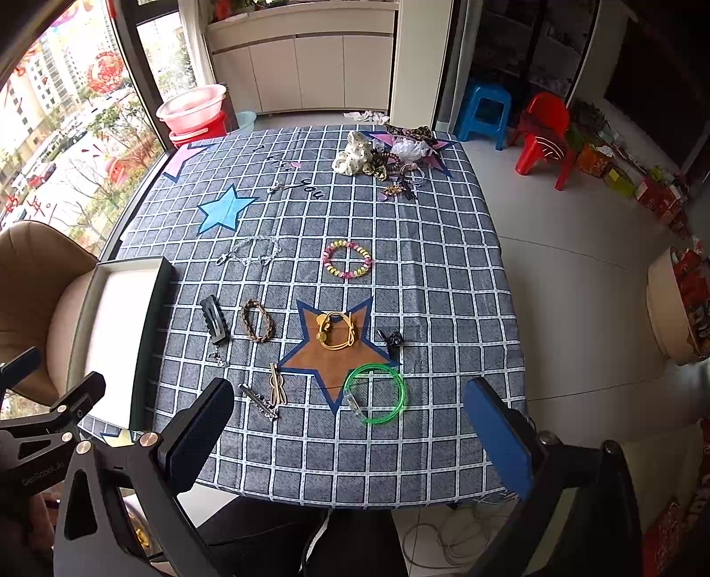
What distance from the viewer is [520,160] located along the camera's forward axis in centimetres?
129.6

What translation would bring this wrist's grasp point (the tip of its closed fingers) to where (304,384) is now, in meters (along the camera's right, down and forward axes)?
(-0.057, 0.068, 0.209)

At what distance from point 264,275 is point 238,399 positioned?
0.187 metres

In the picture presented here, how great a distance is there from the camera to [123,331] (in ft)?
1.181

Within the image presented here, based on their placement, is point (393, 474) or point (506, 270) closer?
point (393, 474)

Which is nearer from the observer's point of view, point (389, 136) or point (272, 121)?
point (389, 136)

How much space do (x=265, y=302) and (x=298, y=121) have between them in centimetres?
168.3

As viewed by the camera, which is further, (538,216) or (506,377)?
(538,216)

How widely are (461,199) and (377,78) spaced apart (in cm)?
143.8

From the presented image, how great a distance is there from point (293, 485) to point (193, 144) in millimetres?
833

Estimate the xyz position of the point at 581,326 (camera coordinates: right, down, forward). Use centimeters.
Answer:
(110.2, 11.2, 93.7)

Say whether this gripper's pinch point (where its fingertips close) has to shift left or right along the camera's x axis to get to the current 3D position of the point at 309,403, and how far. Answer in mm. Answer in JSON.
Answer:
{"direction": "left", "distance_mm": 50}

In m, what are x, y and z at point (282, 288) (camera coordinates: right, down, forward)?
(-0.097, -0.022, 0.397)

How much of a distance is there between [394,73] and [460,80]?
38.4 cm

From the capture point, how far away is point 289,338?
1.195 ft

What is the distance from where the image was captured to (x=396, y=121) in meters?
1.445

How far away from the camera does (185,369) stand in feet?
1.124

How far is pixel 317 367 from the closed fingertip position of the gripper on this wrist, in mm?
227

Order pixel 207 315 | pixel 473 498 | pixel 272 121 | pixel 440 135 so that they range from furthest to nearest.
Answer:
pixel 272 121, pixel 440 135, pixel 207 315, pixel 473 498

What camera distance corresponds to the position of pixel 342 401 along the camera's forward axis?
0.329 meters

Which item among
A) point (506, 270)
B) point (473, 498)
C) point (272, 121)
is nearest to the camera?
point (473, 498)

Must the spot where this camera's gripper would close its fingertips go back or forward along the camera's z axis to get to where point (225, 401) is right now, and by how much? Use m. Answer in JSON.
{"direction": "back", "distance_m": 0.028}

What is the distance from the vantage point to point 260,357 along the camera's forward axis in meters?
0.352

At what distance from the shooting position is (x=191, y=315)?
0.378 metres

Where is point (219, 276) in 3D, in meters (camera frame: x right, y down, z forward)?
(-0.205, -0.042, 0.404)

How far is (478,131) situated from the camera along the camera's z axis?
136.5 centimetres

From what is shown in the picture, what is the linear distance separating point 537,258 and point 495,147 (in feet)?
3.072
